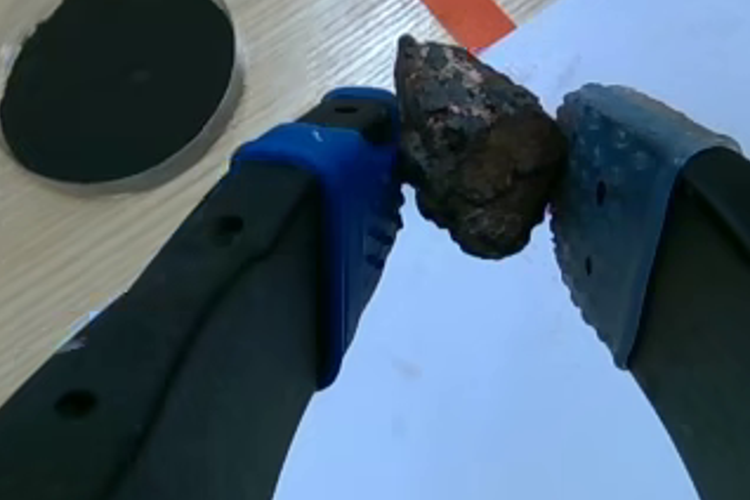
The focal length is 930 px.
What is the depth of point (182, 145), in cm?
29.9
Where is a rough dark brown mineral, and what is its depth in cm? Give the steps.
Location: (482, 152)
Endpoints: (399, 106), (546, 204)
Span in the image = √((546 - 399)² + (204 - 106)²) = 177 px
Actual span ≈ 2.7 cm
Depth = focal length · actual span / span in the image = 930 · 2.7 / 177 = 14.2 cm
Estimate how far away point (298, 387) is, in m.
0.119
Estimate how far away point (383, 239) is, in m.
0.140
